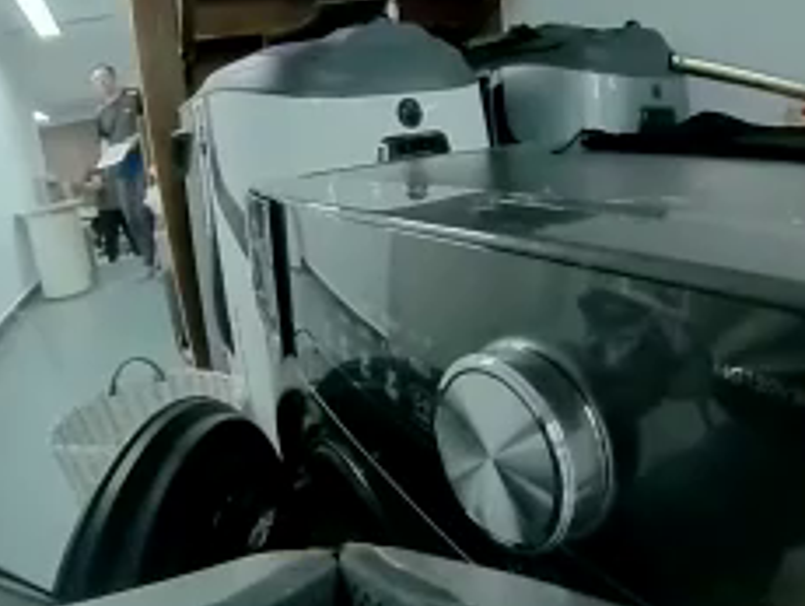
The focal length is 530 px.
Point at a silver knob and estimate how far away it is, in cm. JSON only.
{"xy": [512, 439], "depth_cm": 14.4}
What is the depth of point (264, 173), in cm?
89.2
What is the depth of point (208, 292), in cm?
120.1
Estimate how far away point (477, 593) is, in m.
0.084
